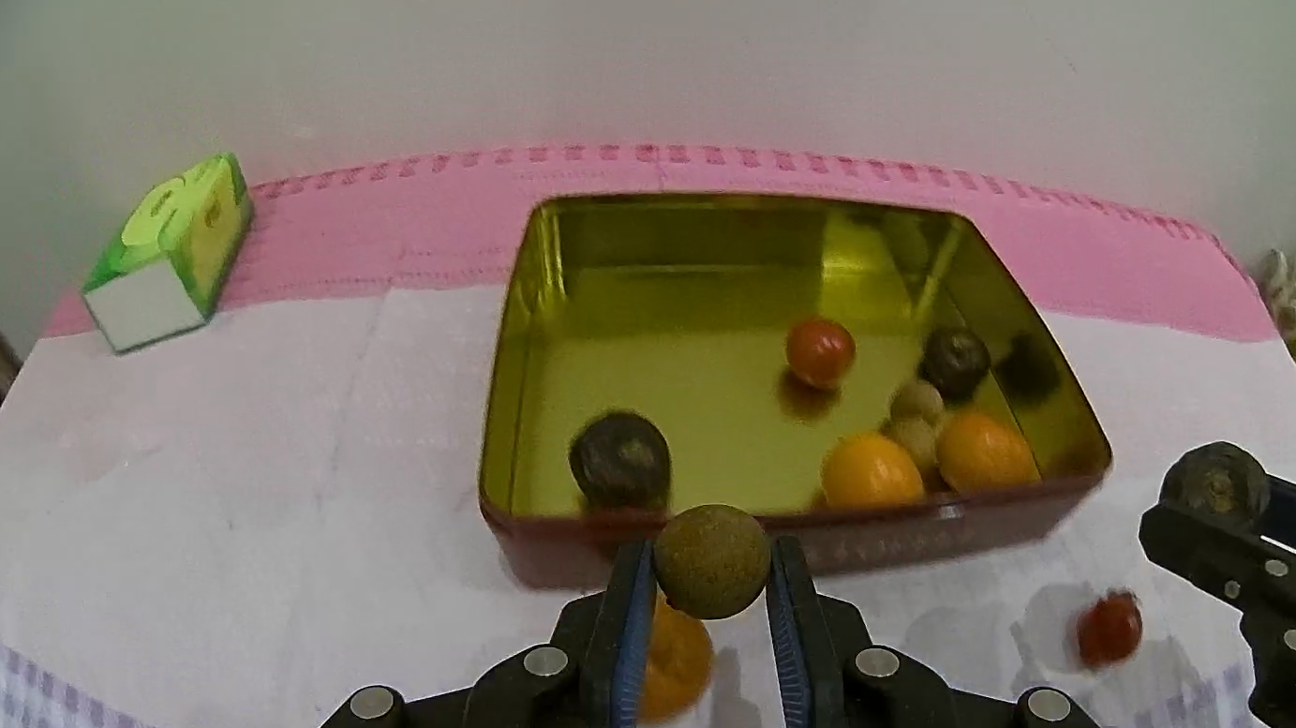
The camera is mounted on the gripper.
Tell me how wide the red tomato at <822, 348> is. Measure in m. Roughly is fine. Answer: 0.03 meters.
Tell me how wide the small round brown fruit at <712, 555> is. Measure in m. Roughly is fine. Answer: 0.02 meters.
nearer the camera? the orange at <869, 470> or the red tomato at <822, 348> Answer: The orange.
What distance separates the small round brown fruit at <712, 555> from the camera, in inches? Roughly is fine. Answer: 4 inches.
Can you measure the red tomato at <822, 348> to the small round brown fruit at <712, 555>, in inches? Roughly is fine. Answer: 6 inches.
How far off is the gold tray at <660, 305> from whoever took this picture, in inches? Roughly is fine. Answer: 11 inches.
